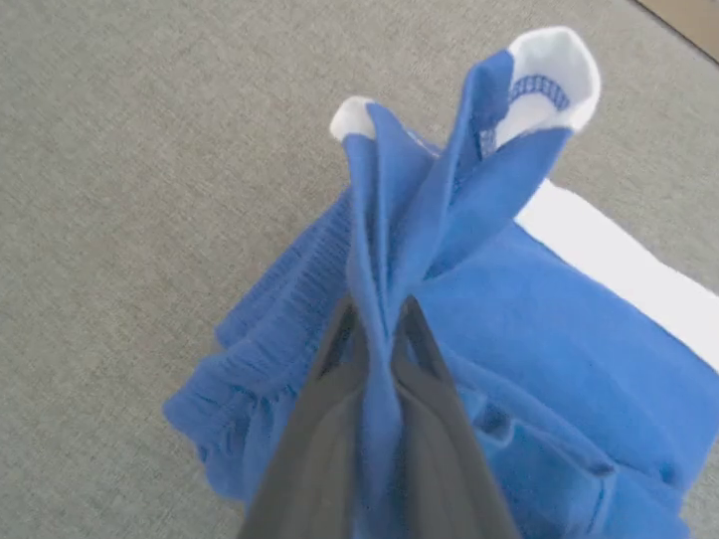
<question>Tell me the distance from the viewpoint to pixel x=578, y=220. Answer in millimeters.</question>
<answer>Approximately 200 millimeters</answer>
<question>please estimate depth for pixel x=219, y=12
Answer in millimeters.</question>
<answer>Approximately 202 millimeters</answer>
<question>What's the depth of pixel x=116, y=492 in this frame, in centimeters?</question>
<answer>Approximately 16.2 centimeters</answer>
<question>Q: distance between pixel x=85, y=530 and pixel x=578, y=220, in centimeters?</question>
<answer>Approximately 21.1 centimeters</answer>
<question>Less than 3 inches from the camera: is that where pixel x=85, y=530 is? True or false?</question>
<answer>False</answer>
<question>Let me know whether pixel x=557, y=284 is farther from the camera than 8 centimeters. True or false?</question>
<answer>True</answer>
